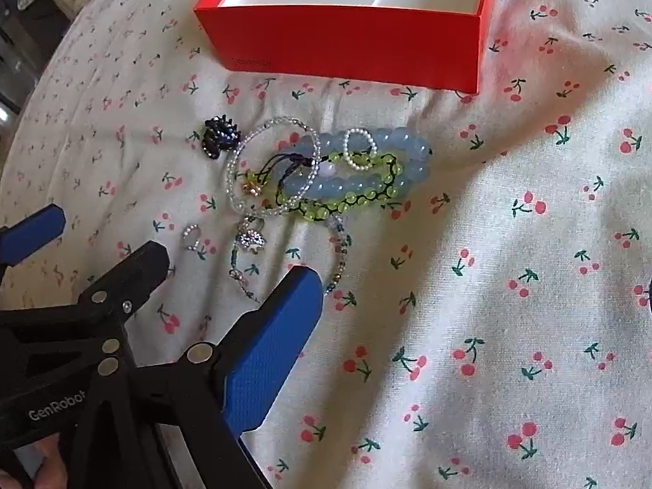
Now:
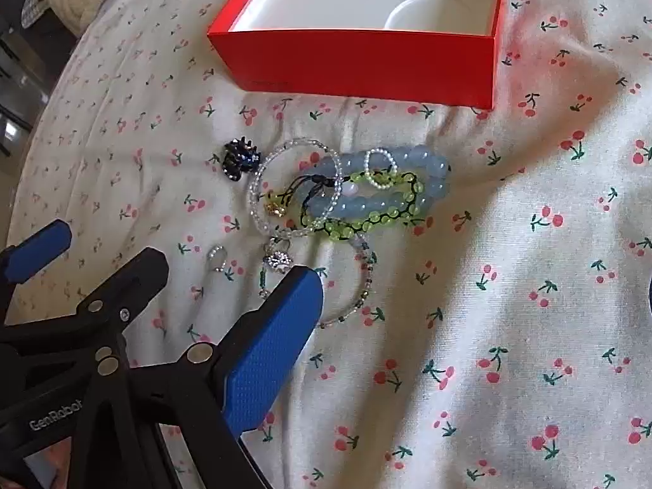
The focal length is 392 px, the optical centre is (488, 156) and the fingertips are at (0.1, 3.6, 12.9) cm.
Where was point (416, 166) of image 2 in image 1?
[396, 148]
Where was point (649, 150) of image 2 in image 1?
[637, 140]
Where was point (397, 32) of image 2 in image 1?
[384, 8]
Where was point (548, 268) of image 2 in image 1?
[529, 256]
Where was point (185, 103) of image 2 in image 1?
[169, 81]
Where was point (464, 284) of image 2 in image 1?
[439, 268]
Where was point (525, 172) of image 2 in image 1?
[507, 155]
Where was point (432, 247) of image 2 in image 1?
[408, 231]
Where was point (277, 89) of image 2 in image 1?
[261, 68]
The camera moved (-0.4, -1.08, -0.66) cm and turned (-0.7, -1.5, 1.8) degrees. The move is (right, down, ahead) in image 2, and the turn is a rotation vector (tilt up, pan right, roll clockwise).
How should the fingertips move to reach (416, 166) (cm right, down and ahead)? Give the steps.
Match in image 1: (396, 148)
Lens distortion: small
With the camera's turn undone = (396, 148) rotated by (0.7, 1.5, -1.8) degrees = (406, 146)
Disparity in y = 146 − 166 = -20 px
Pixels from centre = 146 − 156 = -10 px
Depth = (focal length × move down − pixels from centre × move ahead) / disparity = (392 × (-1.08) − (-10) × (-0.66)) / (-20) = (-423.36 − 6.6) / (-20) = -429.96 / (-20) = 21.5 cm
Right of the camera = (x − centre x) × depth / focal length = (416 − 488) × 21.5 / 392 = -3.9 cm
Down from the camera = (y − centre y) × depth / focal length = (166 − 156) × 21.5 / 392 = 0.5 cm
Offset = (right, down, depth) − fingertips = (-3.9, 0.5, 21.5) − (0.1, 3.6, 12.9) = (-4.0, -3.1, 8.6) cm
Between the fingers? no
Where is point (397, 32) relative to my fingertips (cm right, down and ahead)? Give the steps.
Match in image 1: (384, 8)
Lens distortion: too large to triangulate
Estimated depth ≈ 17.7 cm
Right of the camera ≈ -4.3 cm
Down from the camera ≈ -5.9 cm
Offset = (right, down, depth) − fingertips = (-4.3, -5.9, 17.7) − (0.1, 3.6, 12.9) = (-4.4, -9.5, 4.8) cm
Between the fingers? no
